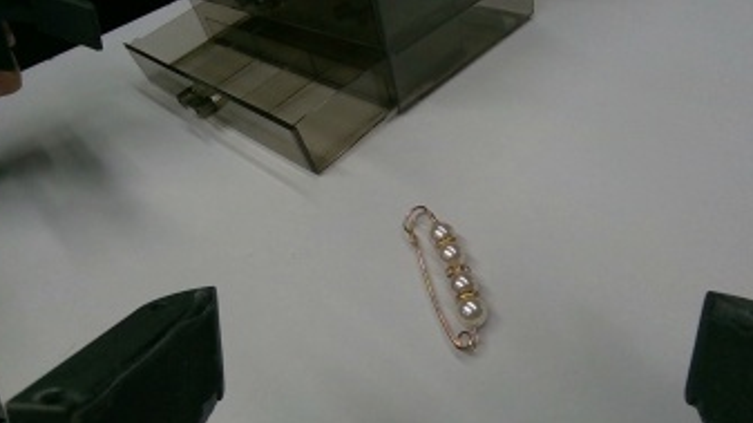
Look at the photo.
### What would you say the width of the pearl clip at <472, 305> is? Answer in cm. No need to be exact. Leave out the unit.
2

### What's the depth of the pearl clip at <472, 305> in this frame? Answer in cm. No need to be exact. Leave out the unit.
18

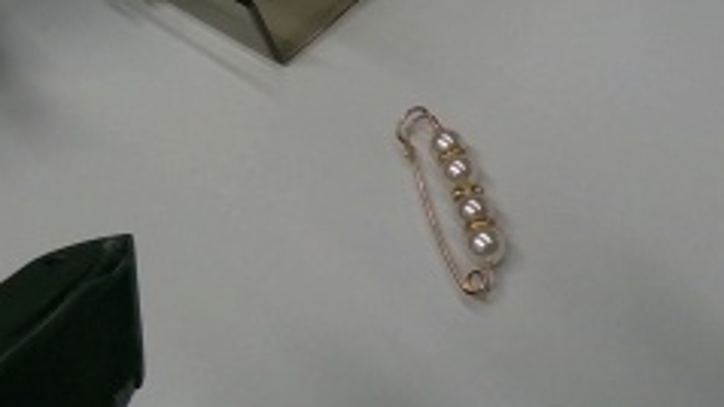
### What's the depth of the pearl clip at <485, 241> in this frame? Answer in cm. No need to be exact. Leave out the unit.
18

